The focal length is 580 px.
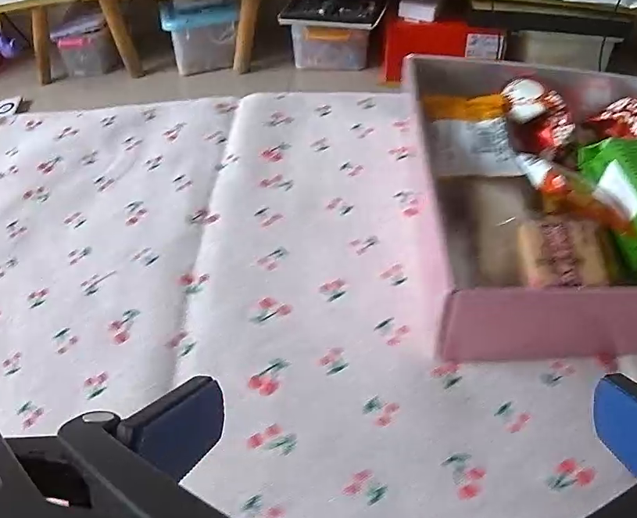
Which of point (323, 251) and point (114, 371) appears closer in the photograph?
point (114, 371)

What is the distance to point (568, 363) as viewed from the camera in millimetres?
232

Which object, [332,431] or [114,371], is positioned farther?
[114,371]

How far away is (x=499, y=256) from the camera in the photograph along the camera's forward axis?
251 mm

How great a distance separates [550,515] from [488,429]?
0.139 feet

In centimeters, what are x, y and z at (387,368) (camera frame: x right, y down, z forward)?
(2.8, 4.5, 23.5)

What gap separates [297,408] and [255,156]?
0.552 feet

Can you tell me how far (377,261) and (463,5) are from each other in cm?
87.0

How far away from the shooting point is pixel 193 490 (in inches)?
7.88

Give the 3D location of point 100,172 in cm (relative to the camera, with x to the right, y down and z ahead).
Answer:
(-13.6, -5.2, 33.9)

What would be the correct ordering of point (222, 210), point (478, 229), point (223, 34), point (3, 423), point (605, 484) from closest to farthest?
point (605, 484) < point (3, 423) < point (478, 229) < point (222, 210) < point (223, 34)

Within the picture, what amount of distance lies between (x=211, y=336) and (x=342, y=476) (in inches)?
3.37

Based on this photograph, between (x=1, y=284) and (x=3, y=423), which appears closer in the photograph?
(x=3, y=423)

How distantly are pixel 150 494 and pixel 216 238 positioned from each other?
0.224 meters

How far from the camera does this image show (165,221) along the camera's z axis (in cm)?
30.4

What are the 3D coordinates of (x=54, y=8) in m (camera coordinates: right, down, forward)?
(-0.549, -0.489, 1.010)

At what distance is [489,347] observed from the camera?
22.8 cm

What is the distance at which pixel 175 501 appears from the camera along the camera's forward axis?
0.073 m

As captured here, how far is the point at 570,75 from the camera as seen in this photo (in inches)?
13.23

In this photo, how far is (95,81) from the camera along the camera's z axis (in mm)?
1094

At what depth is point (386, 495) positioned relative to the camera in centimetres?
19.6

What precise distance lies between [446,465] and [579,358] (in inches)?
3.16

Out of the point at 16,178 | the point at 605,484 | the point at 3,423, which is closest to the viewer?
the point at 605,484
